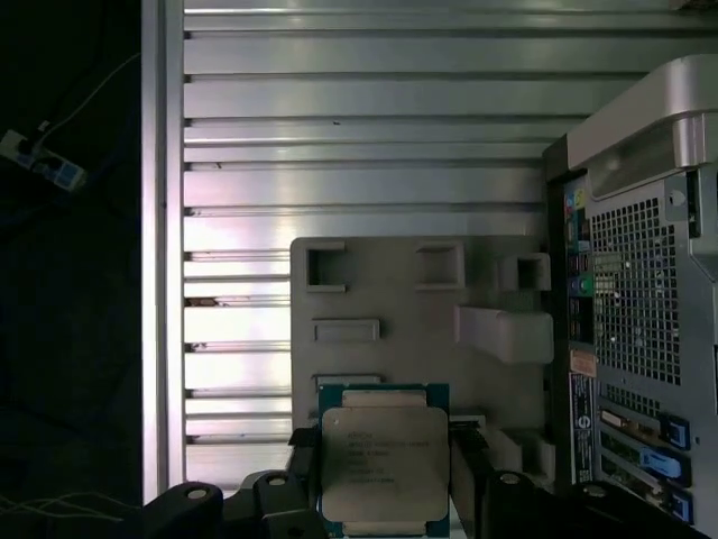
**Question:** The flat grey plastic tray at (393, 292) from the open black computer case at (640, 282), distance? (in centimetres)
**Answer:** 18.1 centimetres

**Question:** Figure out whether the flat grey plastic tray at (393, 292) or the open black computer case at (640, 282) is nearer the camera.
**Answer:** the open black computer case

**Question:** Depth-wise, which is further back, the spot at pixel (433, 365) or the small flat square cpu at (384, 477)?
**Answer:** the spot at pixel (433, 365)

